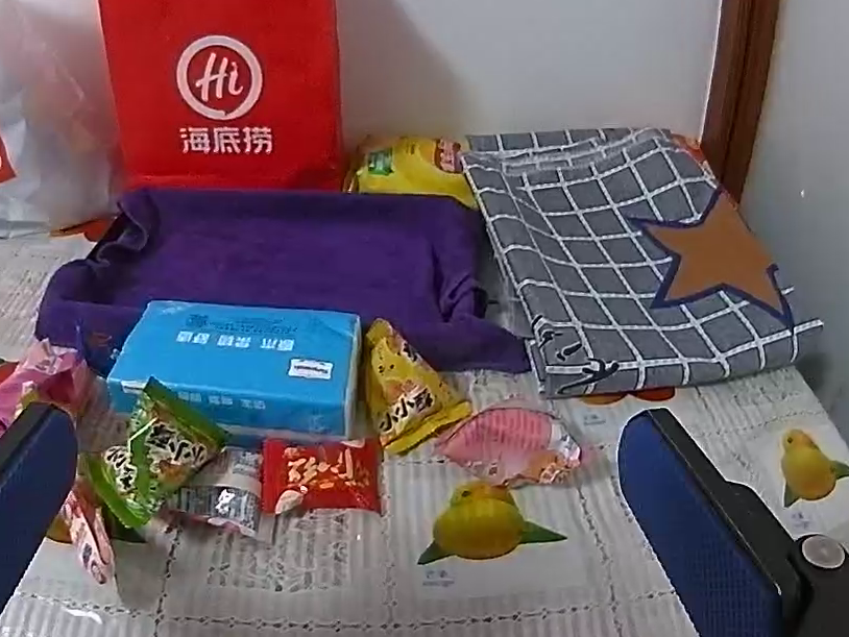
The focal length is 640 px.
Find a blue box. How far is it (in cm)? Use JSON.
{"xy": [262, 370], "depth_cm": 38.6}
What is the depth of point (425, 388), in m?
0.405
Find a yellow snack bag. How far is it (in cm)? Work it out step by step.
Position in the image: (413, 402)
Edges: (370, 417), (426, 363)
Span in the image = √((426 − 370)² + (417 − 363)²) = 78 px
Physical span ≈ 5.2 cm
Distance from the camera = focal length × physical span ÷ span in the image = 640 × 5.2 ÷ 78 = 42.7 cm
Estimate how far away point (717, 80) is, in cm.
68.1
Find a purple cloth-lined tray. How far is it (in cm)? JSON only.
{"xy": [401, 256], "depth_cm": 58.7}
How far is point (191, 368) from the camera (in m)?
0.388
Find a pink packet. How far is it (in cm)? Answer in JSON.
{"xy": [511, 445], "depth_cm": 34.6}
